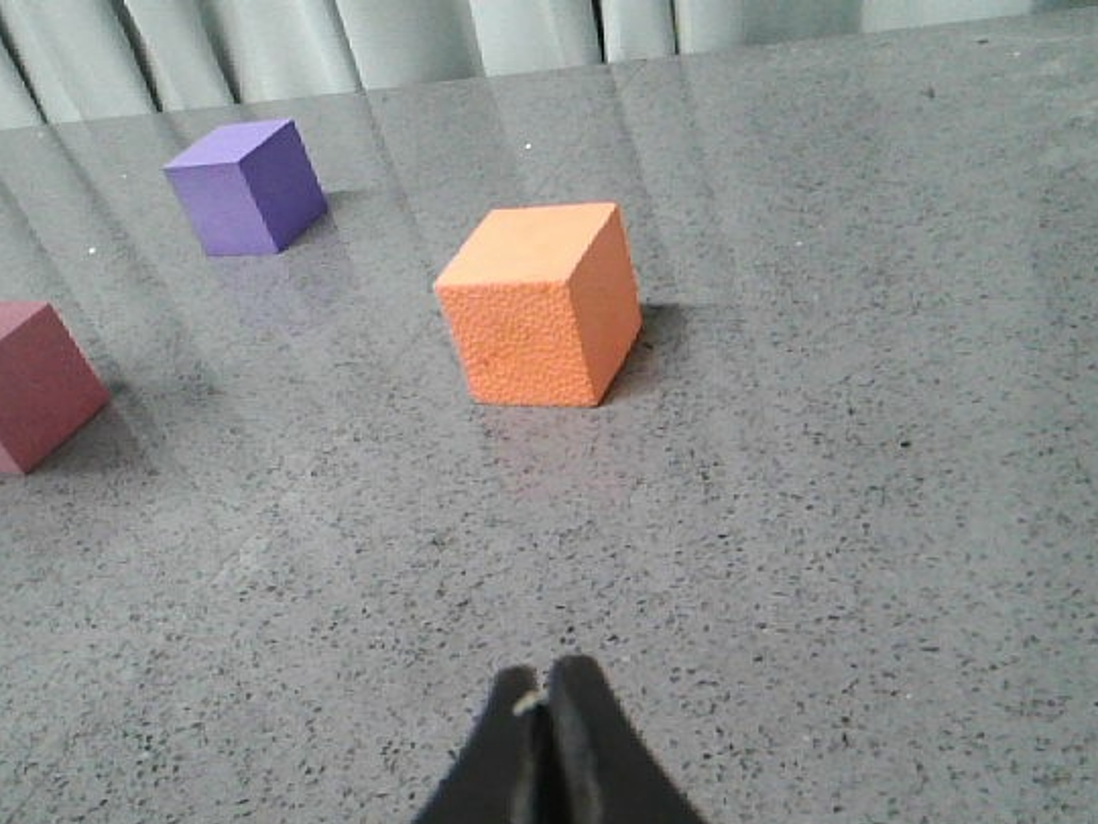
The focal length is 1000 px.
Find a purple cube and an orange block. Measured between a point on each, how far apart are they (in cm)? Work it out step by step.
Purple cube: pixel (245, 182), depth ≈ 57.5 cm
Orange block: pixel (537, 293), depth ≈ 37.8 cm
Offset in the image plane ≈ 19.4 cm
Depth offset = 57.5 - 37.8 = 19.7 cm
Straight-line distance = √(offset in the image plane² + depth offset²) = √(19.4² + 19.7²) = 27.6 cm
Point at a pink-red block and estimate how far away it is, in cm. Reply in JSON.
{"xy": [1, 385], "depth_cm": 45.3}
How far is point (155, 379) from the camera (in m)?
0.51
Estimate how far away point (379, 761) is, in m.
0.29
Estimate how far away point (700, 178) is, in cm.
54.7
